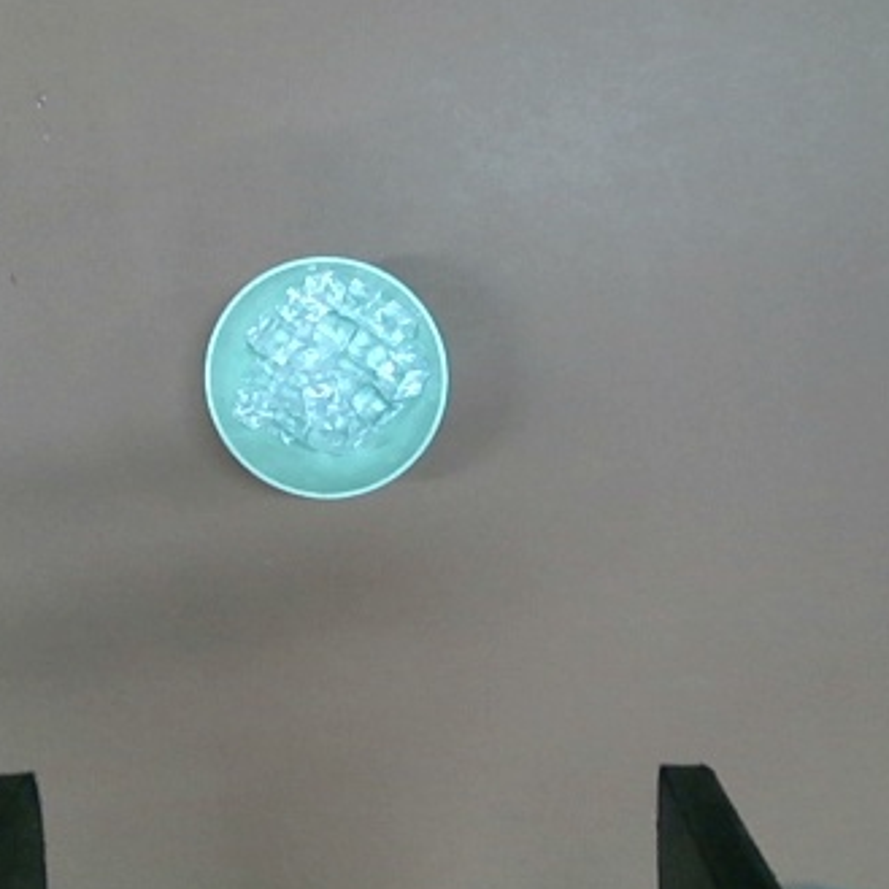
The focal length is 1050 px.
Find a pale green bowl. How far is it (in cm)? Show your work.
Location: (290, 468)
Edge pixels: (206, 378), (447, 378)
Span in pixels = 447 - 206 = 241 px
True span ≈ 13.3 cm
Depth = focal length × true span / span in pixels = 1050 × 13.3 / 241 = 57.9 cm
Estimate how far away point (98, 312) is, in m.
0.62
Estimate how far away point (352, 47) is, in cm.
59.9
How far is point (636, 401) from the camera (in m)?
0.62
